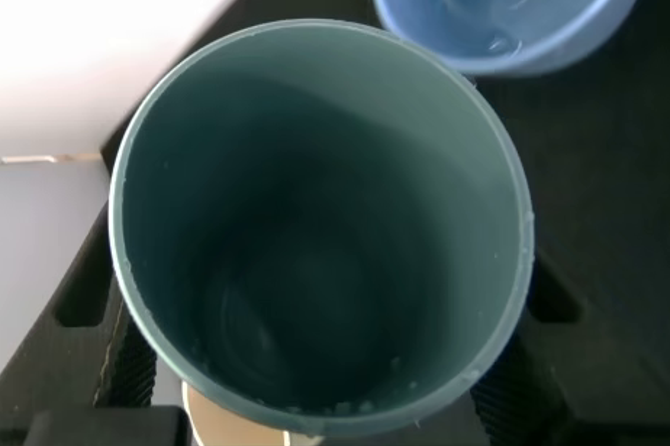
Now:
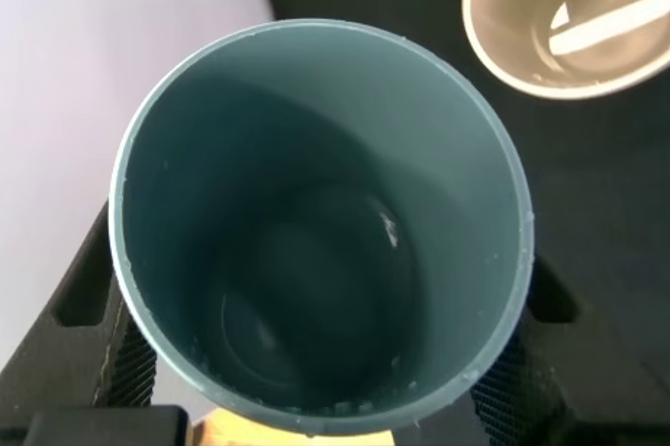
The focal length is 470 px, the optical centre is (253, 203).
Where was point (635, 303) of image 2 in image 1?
out of view
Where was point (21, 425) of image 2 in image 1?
on the gripper
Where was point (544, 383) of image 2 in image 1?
on the gripper
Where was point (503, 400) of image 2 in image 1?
on the gripper
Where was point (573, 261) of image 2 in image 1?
out of view
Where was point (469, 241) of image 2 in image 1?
on the gripper
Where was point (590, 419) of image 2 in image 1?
on the gripper
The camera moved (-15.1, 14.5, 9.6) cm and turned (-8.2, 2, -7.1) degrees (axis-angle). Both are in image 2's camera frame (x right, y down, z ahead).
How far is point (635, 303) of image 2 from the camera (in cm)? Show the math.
Same point in image 1: out of view, so can't triangulate
Estimated depth ≈ 24.4 cm
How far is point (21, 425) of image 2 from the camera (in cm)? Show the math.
Same point in image 1: it moves with the camera, so can't triangulate
Estimated depth ≈ 6.6 cm
